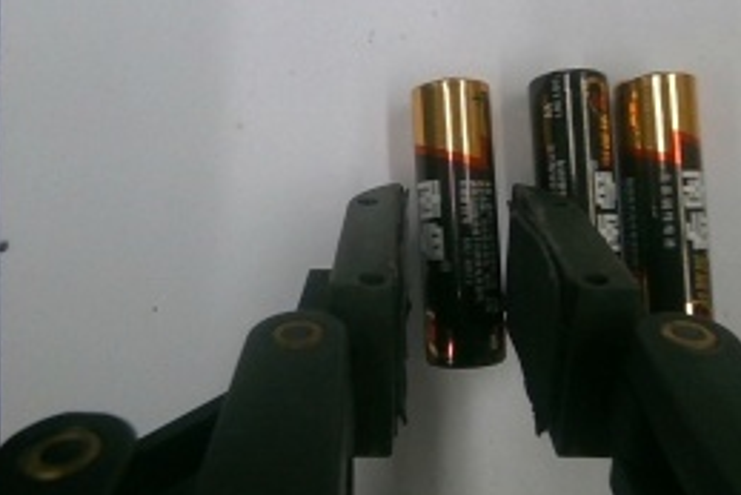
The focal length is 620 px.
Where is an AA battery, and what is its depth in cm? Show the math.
Position in the image: (453, 130)
Endpoints: (449, 78), (466, 364)
Size in pixels = √((466 − 449)² + (364 − 78)²) = 287 px
True size ≈ 4.3 cm
Depth = focal length × true size ÷ size in pixels = 620 × 4.3 ÷ 287 = 9.3 cm
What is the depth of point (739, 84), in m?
0.123
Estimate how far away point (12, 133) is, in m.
0.119
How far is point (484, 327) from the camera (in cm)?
9.4
